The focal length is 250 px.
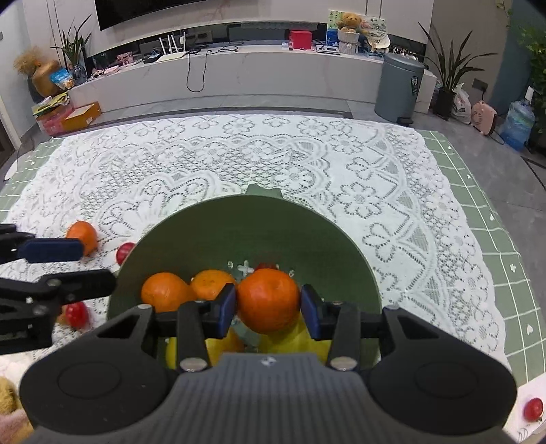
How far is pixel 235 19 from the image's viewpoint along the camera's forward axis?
1.300 metres

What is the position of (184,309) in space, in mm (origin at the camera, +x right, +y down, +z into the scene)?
(-32, 30, 91)

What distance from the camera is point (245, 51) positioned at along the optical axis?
51.87 inches

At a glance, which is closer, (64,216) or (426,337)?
(426,337)

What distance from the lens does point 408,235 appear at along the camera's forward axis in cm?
29.1

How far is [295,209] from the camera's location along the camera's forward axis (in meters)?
0.216

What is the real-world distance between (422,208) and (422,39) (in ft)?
5.975

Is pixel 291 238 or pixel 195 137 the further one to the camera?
pixel 195 137

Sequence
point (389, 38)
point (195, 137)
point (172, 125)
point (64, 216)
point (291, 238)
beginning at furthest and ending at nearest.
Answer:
point (389, 38), point (172, 125), point (195, 137), point (64, 216), point (291, 238)

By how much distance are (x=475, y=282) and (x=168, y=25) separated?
2.114 m

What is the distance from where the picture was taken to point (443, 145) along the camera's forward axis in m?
0.437

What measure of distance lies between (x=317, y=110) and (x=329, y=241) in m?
1.400

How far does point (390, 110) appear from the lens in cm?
129.0

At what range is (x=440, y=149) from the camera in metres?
0.425

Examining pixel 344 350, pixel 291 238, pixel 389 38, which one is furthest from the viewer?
pixel 389 38

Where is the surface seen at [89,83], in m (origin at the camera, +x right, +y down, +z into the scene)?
(-1.414, -1.154, 1.395)

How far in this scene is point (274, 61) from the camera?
1.332 m

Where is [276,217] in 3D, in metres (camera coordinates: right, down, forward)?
(0.007, -0.011, 0.227)

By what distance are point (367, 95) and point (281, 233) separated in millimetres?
1614

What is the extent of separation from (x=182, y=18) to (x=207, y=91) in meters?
0.643

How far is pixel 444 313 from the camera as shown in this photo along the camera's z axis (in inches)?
8.76

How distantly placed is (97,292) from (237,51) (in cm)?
168.3

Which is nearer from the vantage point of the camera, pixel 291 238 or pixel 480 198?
pixel 291 238
